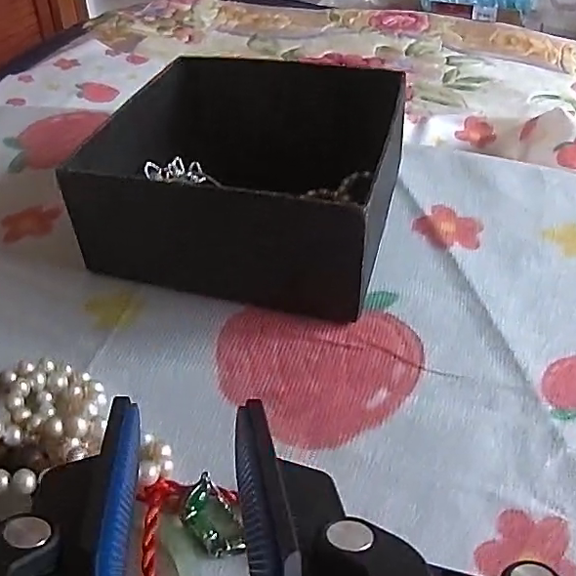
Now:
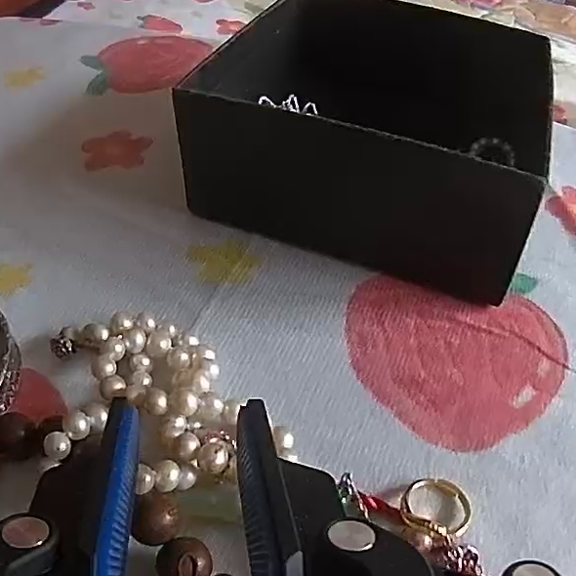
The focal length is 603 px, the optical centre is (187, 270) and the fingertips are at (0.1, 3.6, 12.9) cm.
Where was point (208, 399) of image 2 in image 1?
[89, 420]
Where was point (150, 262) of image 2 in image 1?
[54, 316]
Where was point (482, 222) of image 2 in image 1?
[326, 253]
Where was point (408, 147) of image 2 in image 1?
[254, 198]
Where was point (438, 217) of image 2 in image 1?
[285, 252]
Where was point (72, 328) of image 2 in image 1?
out of view
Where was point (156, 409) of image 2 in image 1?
[54, 433]
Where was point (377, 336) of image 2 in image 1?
[243, 360]
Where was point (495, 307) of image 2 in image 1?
[353, 323]
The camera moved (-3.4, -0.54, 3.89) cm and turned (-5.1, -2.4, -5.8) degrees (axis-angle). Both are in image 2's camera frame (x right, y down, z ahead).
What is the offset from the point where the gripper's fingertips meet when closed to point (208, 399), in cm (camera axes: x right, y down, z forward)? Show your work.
In image 1: (89, 420)
Lens distortion: small
Without the rotation = (89, 420) rotated by (5.1, 2.4, 5.8) degrees = (105, 354)
Disparity in x = 105 - 208 = -103 px
Pixels from centre = 105 - 187 = -82 px
Depth = (focal length * move right - pixels from centre * move ahead) / disparity = (603 * (-3.4) - (-82) * 3.89) / (-103) = (-2050.2 - (-318.98)) / (-103) = -1731.22 / (-103) = 16.8 cm
Right of the camera = (x - centre x) * depth / focal length = (208 - 187) * 16.8 / 603 = 0.6 cm
Down from the camera = (y - centre y) * depth / focal length = (399 - 270) * 16.8 / 603 = 3.6 cm
From the fingertips = (right, down, depth) - fingertips = (0.6, 3.6, 16.8) - (0.1, 3.6, 12.9) = (0.5, 0.0, 3.9) cm
Between the fingers? no
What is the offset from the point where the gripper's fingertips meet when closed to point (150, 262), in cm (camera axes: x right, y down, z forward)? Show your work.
In image 1: (54, 316)
Lens distortion: small
Without the rotation = (54, 316) rotated by (5.1, 2.4, 5.8) degrees = (79, 250)
Disparity in x = 79 - 150 = -71 px
Pixels from centre = 79 - 187 = -108 px
Depth = (focal length * move right - pixels from centre * move ahead) / disparity = (603 * (-3.4) - (-108) * 3.89) / (-71) = (-2050.2 - (-420.12)) / (-71) = -1630.08 / (-71) = 23.0 cm
Right of the camera = (x - centre x) * depth / focal length = (150 - 187) * 23.0 / 603 = -1.4 cm
Down from the camera = (y - centre y) * depth / focal length = (262 - 270) * 23.0 / 603 = -0.3 cm
From the fingertips = (right, down, depth) - fingertips = (-1.4, -0.3, 23.0) - (0.1, 3.6, 12.9) = (-1.5, -3.9, 10.1) cm
Between the fingers? no
